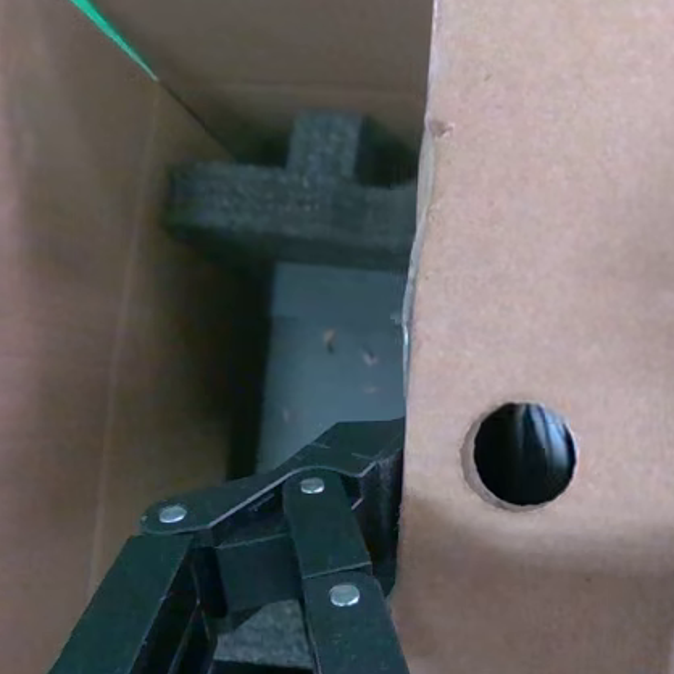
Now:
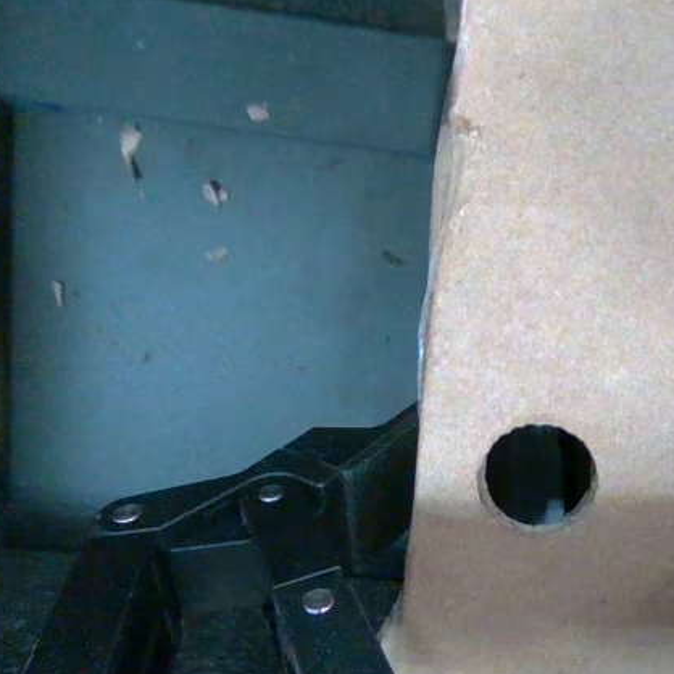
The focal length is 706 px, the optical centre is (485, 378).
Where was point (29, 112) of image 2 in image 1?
[280, 321]
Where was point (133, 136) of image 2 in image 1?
[330, 331]
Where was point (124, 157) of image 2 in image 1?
[325, 342]
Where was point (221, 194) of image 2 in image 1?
[373, 359]
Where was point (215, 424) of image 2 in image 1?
hidden
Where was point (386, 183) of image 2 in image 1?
hidden
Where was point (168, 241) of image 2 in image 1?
[344, 384]
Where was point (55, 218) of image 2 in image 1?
[287, 374]
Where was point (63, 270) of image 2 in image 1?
[289, 401]
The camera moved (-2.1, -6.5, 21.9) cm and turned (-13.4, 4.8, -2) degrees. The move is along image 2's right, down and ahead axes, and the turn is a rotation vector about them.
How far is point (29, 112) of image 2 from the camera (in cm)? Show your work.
Match in image 1: (280, 321)
Lens distortion: small
Corrected for the turn = (280, 321) rotated by (13.4, -4.8, 2) degrees = (207, 135)
Shift in x = 207 − 29 = 178 px
Pixels from centre = 207 − 485 = -278 px
Depth = (focal length × move right − pixels from centre × move ahead) / shift = (706 × (-2.1) − (-278) × 21.9) / 178 = (-1482.6 − (-6088.2)) / 178 = 4605.6 / 178 = 25.9 cm
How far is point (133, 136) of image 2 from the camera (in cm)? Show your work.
Match in image 1: (330, 331)
Lens distortion: small
Corrected for the turn = (330, 331) rotated by (13.4, -4.8, 2) degrees = (263, 149)
Shift in x = 263 − 133 = 130 px
Pixels from centre = 263 − 485 = -222 px
Depth = (focal length × move right − pixels from centre × move ahead) / shift = (706 × (-2.1) − (-222) × 21.9) / 130 = (-1482.6 − (-4861.8)) / 130 = 3379.2 / 130 = 26.0 cm
